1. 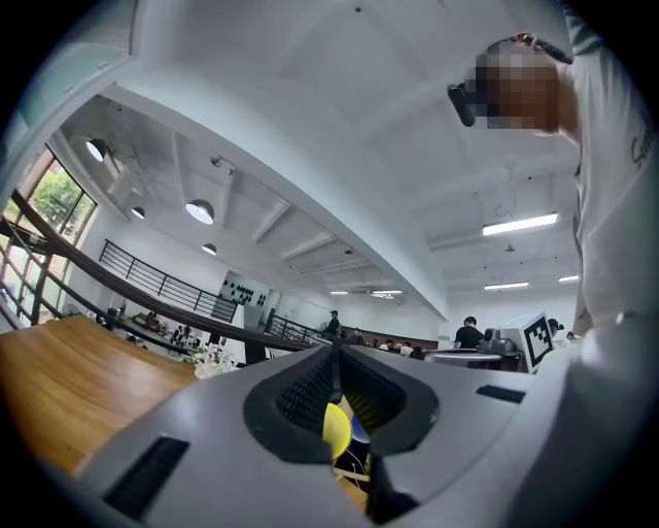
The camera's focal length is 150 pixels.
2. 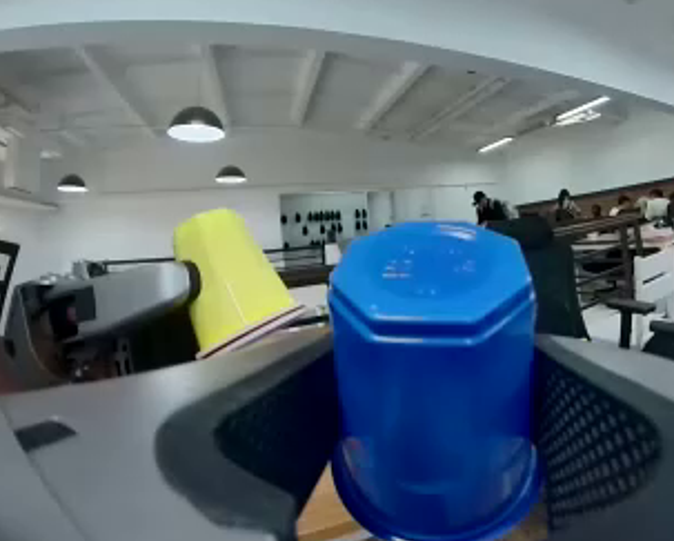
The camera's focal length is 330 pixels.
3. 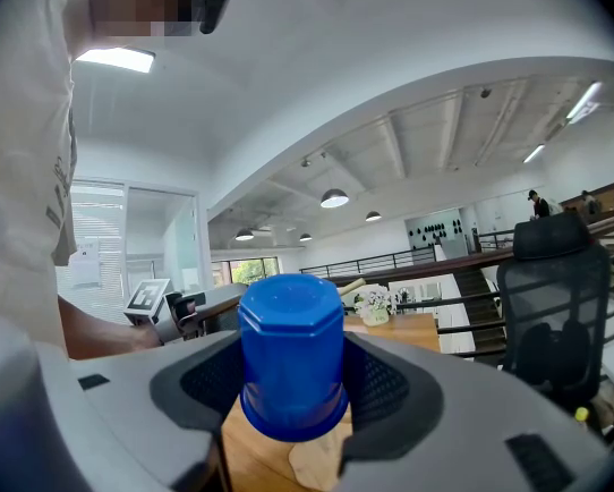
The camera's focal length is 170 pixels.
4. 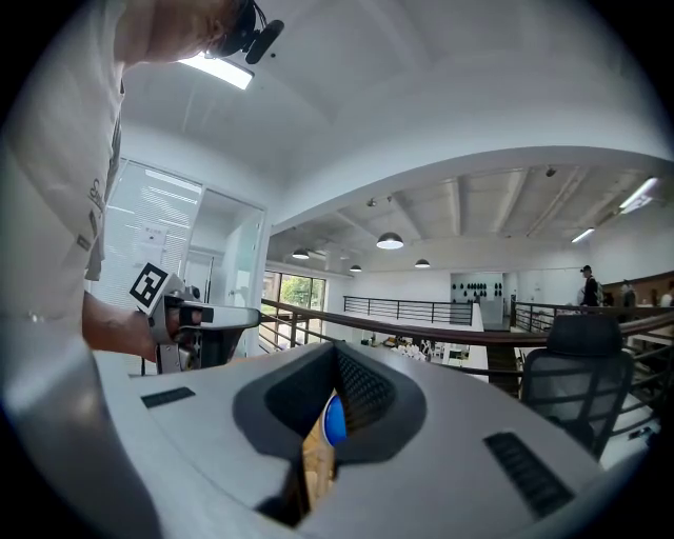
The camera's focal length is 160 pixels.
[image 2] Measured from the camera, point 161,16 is 1.26 metres away.
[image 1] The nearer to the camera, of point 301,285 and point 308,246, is point 308,246.
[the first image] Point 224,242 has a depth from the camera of 5.46 metres.
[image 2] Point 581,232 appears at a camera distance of 2.08 metres.
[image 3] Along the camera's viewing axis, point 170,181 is 1.80 metres out.
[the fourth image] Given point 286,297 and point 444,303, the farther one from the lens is point 286,297.
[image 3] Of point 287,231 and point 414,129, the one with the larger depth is point 287,231.
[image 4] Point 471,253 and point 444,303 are 2.18 metres apart.
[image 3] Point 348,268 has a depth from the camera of 6.87 metres.
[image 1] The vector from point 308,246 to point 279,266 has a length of 2.60 metres.
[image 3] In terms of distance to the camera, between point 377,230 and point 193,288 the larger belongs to point 377,230.
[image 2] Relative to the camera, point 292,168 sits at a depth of 6.92 metres.
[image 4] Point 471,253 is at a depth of 5.06 metres.
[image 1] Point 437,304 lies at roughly 3.54 metres from the camera.
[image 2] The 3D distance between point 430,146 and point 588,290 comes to 4.74 metres.
